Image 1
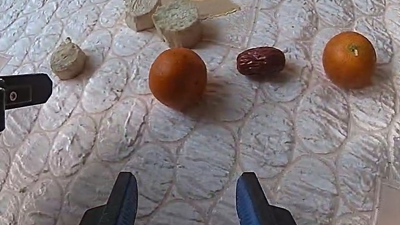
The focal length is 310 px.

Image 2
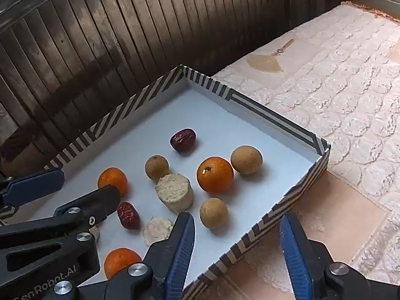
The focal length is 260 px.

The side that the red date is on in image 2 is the left.
